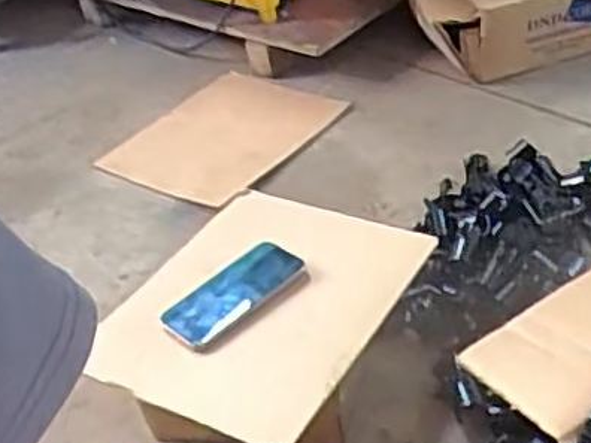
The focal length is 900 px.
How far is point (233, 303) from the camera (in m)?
0.908
